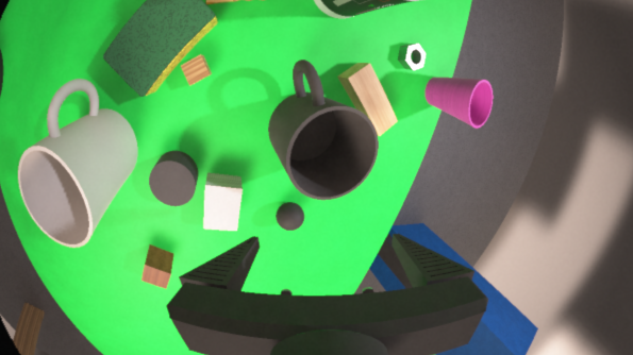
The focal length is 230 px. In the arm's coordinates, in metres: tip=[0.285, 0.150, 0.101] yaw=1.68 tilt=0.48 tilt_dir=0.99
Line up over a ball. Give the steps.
Ball: pixel (289, 216)
Where the gripper would land: (281, 164)
Gap right in the image ~ -0.004 m
Gap up in the image ~ -0.053 m
Image right, in the arm's axes = (cos(yaw), sin(yaw)) = (cos(1.68), sin(1.68)) = (-0.109, 0.994)
Image up, in the arm's axes = (-sin(yaw), cos(yaw)) = (-0.994, -0.109)
Move = gap right * image right + gap up * image up = -0.004 * (-0.109, 0.994) + (-0.053) * (-0.994, -0.109) = (0.053, 0.002) m
Goal = tip + move = (0.285, 0.150) + (0.053, 0.002) = (0.338, 0.152) m
Distance to move = sqrt(0.053**2 + 0.002**2) = 0.053 m
Lined up before the move (within 0.02 m)? 0.053 >= 0.02, so no
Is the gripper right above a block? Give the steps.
Block: pixel (222, 201)
Where the gripper would land: (281, 164)
Gap right in the image ~ -0.074 m
Gap up in the image ~ -0.016 m
Image right, in the arm's axes = (cos(yaw), sin(yaw)) = (cos(1.68), sin(1.68)) = (-0.109, 0.994)
Image up, in the arm's axes = (-sin(yaw), cos(yaw)) = (-0.994, -0.109)
Move = gap right * image right + gap up * image up = -0.074 * (-0.109, 0.994) + (-0.016) * (-0.994, -0.109) = (0.024, -0.072) m
Goal = tip + move = (0.285, 0.150) + (0.024, -0.072) = (0.309, 0.078) m
Distance to move = sqrt(0.024**2 + (-0.072)**2) = 0.076 m
Lined up (within 0.02 m)? 0.076 >= 0.02, so no
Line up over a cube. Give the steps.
Cube: pixel (196, 69)
Where the gripper would land: (281, 164)
Gap right in the image ~ -0.076 m
Gap up in the image ~ 0.118 m
Image right, in the arm's axes = (cos(yaw), sin(yaw)) = (cos(1.68), sin(1.68)) = (-0.109, 0.994)
Image up, in the arm's axes = (-sin(yaw), cos(yaw)) = (-0.994, -0.109)
Move = gap right * image right + gap up * image up = -0.076 * (-0.109, 0.994) + 0.118 * (-0.994, -0.109) = (-0.109, -0.088) m
Goal = tip + move = (0.285, 0.150) + (-0.109, -0.088) = (0.176, 0.062) m
Distance to move = sqrt((-0.109)**2 + (-0.088)**2) = 0.140 m
Lined up before the move (within 0.02 m)? 0.140 >= 0.02, so no
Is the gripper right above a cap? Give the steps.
Cap: pixel (173, 179)
Where the gripper would land: (281, 164)
Gap right in the image ~ -0.117 m
Gap up in the image ~ 0.021 m (measured parallel to the ground, though from here the point appears below the landing spot)
Image right, in the arm's axes = (cos(yaw), sin(yaw)) = (cos(1.68), sin(1.68)) = (-0.109, 0.994)
Image up, in the arm's axes = (-sin(yaw), cos(yaw)) = (-0.994, -0.109)
Move = gap right * image right + gap up * image up = -0.117 * (-0.109, 0.994) + 0.021 * (-0.994, -0.109) = (-0.008, -0.119) m
Goal = tip + move = (0.285, 0.150) + (-0.008, -0.119) = (0.277, 0.031) m
Distance to move = sqrt((-0.008)**2 + (-0.119)**2) = 0.119 m
Lined up (within 0.02 m)? 0.119 >= 0.02, so no
